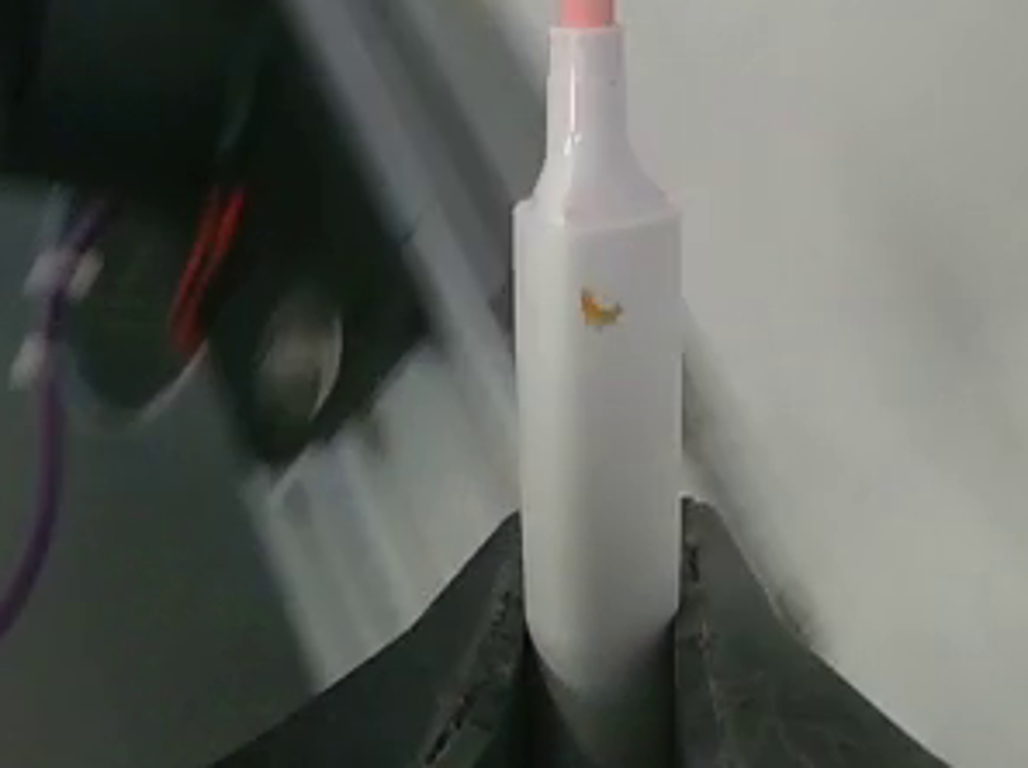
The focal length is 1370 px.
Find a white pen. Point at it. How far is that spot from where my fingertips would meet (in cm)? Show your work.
Where the fingertips would meet: at (616, 539), depth ≈ 14.9 cm
White pen: at (600, 230), depth ≈ 9.8 cm
Forward = object depth - fingertip depth = 9.8 - 14.9 = -5.1 cm
Right of the fingertips ≈ 0.1 cm
Down from the fingertips ≈ -2.9 cm
Distance = √(forward² + right² + down²) = √((-5.1)² + 0.1² + (-2.9)²) = 5.9 cm
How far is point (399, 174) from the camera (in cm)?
30.5
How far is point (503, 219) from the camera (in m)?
0.284
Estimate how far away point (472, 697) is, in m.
0.092
